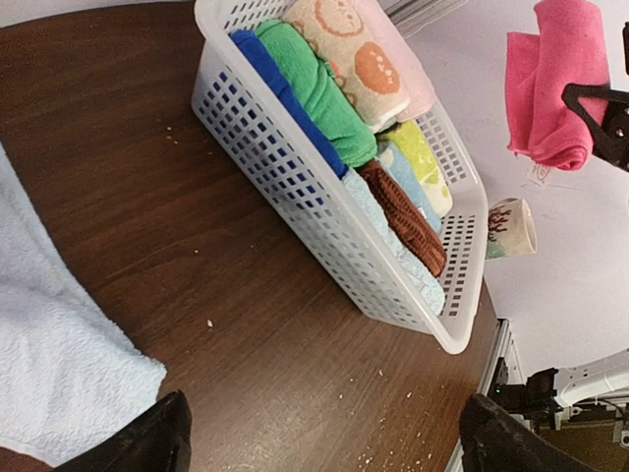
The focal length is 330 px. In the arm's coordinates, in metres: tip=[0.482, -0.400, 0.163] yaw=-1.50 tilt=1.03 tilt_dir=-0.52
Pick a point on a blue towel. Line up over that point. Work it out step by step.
Blue towel: pixel (391, 159)
Where the gripper would land: (175, 380)
Error right in the picture ~ 0.169 m
Error up in the picture ~ 0.221 m
Picture right, in the arm's axes = (cos(yaw), sin(yaw)) = (cos(-1.50), sin(-1.50)) = (0.071, -0.997)
Picture up, in the arm's axes = (-sin(yaw), cos(yaw)) = (0.997, 0.071)
Move = error right * picture right + error up * picture up = 0.169 * (0.071, -0.997) + 0.221 * (0.997, 0.071) = (0.232, -0.153) m
Target = tip + move = (0.482, -0.400) + (0.232, -0.153) = (0.714, -0.553) m
Distance to move = sqrt(0.232**2 + (-0.153)**2) = 0.278 m
Lined up before the move (within 0.02 m)? 0.278 >= 0.02, so no
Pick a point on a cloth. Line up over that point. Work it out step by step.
Cloth: pixel (246, 39)
Where the gripper would land: (175, 380)
Error right in the picture ~ -0.022 m, after correcting for the viewing angle (in raw pixels, the point is right of the landing spot)
Error up in the picture ~ 0.230 m
Picture right, in the arm's axes = (cos(yaw), sin(yaw)) = (cos(-1.50), sin(-1.50)) = (0.071, -0.997)
Picture up, in the arm's axes = (-sin(yaw), cos(yaw)) = (0.997, 0.071)
Move = error right * picture right + error up * picture up = -0.022 * (0.071, -0.997) + 0.230 * (0.997, 0.071) = (0.228, 0.038) m
Target = tip + move = (0.482, -0.400) + (0.228, 0.038) = (0.710, -0.362) m
Distance to move = sqrt(0.228**2 + 0.038**2) = 0.231 m
Lined up before the move (within 0.02 m)? 0.231 >= 0.02, so no
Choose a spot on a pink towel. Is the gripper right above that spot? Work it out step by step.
Pink towel: pixel (568, 53)
Where the gripper would land: (175, 380)
Error right in the picture ~ 0.149 m
Error up in the picture ~ 0.227 m
Picture right, in the arm's axes = (cos(yaw), sin(yaw)) = (cos(-1.50), sin(-1.50)) = (0.071, -0.997)
Picture up, in the arm's axes = (-sin(yaw), cos(yaw)) = (0.997, 0.071)
Move = error right * picture right + error up * picture up = 0.149 * (0.071, -0.997) + 0.227 * (0.997, 0.071) = (0.237, -0.132) m
Target = tip + move = (0.482, -0.400) + (0.237, -0.132) = (0.719, -0.532) m
Distance to move = sqrt(0.237**2 + (-0.132)**2) = 0.271 m
Lined up (within 0.02 m)? 0.271 >= 0.02, so no
